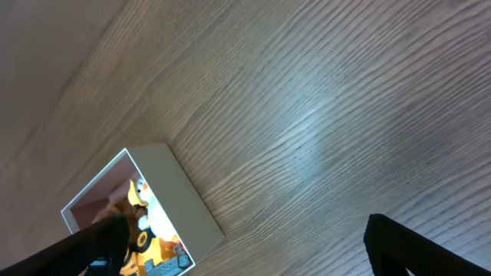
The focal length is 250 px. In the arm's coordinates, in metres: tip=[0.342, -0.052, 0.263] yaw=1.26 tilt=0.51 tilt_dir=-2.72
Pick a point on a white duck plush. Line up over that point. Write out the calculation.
White duck plush: pixel (156, 221)
Spot straight below the gripper: (311, 151)
Offset right in the image ≈ -0.221 m
Offset up in the image ≈ -0.109 m
Image right, in the arm's axes = (cos(yaw), sin(yaw)) = (cos(1.26), sin(1.26)) = (0.306, 0.952)
Image up, in the arm's axes = (-sin(yaw), cos(yaw)) = (-0.952, 0.306)
Move = offset right × image right + offset up × image up = -0.221 × (0.306, 0.952) + (-0.109) × (-0.952, 0.306) = (0.036, -0.244) m
New position = tip + move = (0.342, -0.052) + (0.036, -0.244) = (0.378, -0.296) m
Length of the move = √(0.036² + (-0.244)²) = 0.247 m
Lined up before the move (within 0.02 m)? 0.247 ≥ 0.02, so no
